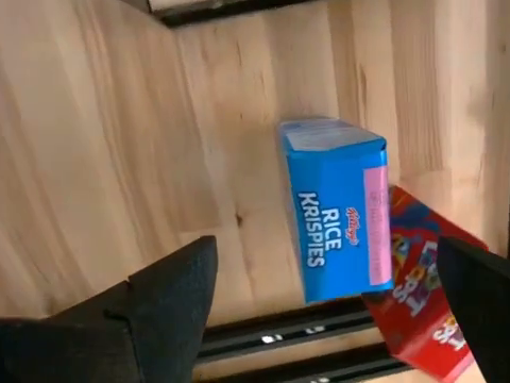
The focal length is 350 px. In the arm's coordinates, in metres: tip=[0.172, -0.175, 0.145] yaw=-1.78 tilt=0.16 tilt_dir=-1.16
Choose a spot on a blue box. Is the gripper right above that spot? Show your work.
Blue box: pixel (337, 155)
Spot straight below the gripper: (313, 213)
Error right in the image ≈ 0.009 m
Error up in the image ≈ 0.024 m
Image right, in the arm's axes = (cos(yaw), sin(yaw)) = (cos(-1.78), sin(-1.78)) = (-0.208, -0.978)
Image up, in the arm's axes = (-sin(yaw), cos(yaw)) = (0.978, -0.208)
Move = error right * image right + error up * image up = 0.009 * (-0.208, -0.978) + 0.024 * (0.978, -0.208) = (0.022, -0.014) m
Target = tip + move = (0.172, -0.175) + (0.022, -0.014) = (0.194, -0.189) m
Length of the move = sqrt(0.022^2 + (-0.014)^2) = 0.026 m
Lined up (within 0.02 m)? 0.026 >= 0.02, so no
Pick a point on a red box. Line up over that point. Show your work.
Red box: pixel (412, 315)
Spot straight below the gripper: (313, 213)
Error right in the image ≈ 0.055 m
Error up in the image ≈ -0.061 m
Image right, in the arm's axes = (cos(yaw), sin(yaw)) = (cos(-1.78), sin(-1.78)) = (-0.208, -0.978)
Image up, in the arm's axes = (-sin(yaw), cos(yaw)) = (0.978, -0.208)
Move = error right * image right + error up * image up = 0.055 * (-0.208, -0.978) + (-0.061) * (0.978, -0.208) = (-0.071, -0.041) m
Target = tip + move = (0.172, -0.175) + (-0.071, -0.041) = (0.101, -0.216) m
Length of the move = sqrt((-0.071)^2 + (-0.041)^2) = 0.082 m
Lined up before the move (within 0.02 m)? 0.082 >= 0.02, so no
